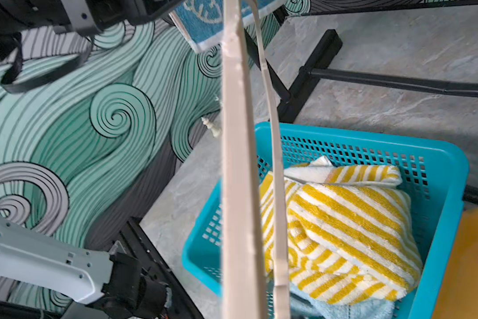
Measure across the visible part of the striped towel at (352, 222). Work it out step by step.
Real size ≈ 17.3 cm
Edge pixels: (349, 166), (358, 302)
Size in pixels = √((358 − 349)² + (302 − 166)²) = 136 px
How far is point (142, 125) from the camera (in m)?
0.78
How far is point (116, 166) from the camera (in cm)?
76.2
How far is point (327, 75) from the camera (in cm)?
63.2
